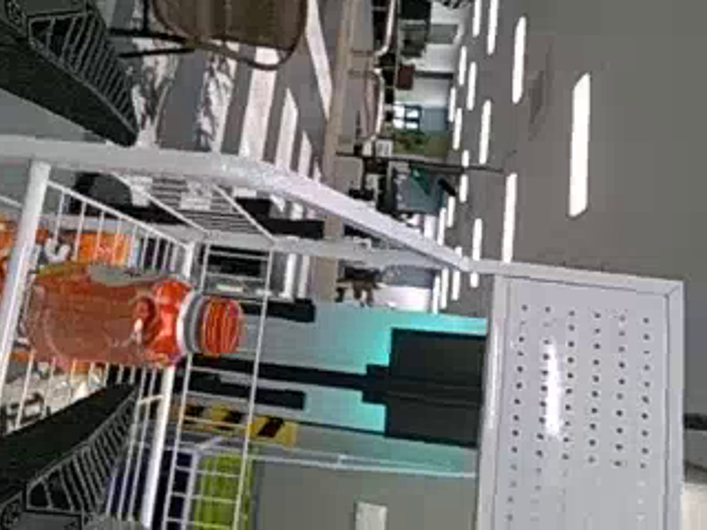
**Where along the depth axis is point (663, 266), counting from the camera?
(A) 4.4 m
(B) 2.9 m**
B

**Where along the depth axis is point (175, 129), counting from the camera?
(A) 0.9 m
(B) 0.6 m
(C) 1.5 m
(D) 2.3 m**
D

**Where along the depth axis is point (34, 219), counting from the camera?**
0.3 m

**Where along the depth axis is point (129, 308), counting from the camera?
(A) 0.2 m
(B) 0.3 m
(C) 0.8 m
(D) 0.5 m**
B

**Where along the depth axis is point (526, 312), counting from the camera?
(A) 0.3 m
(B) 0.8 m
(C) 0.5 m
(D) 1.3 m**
C

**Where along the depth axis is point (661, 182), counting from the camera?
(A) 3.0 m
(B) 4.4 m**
A

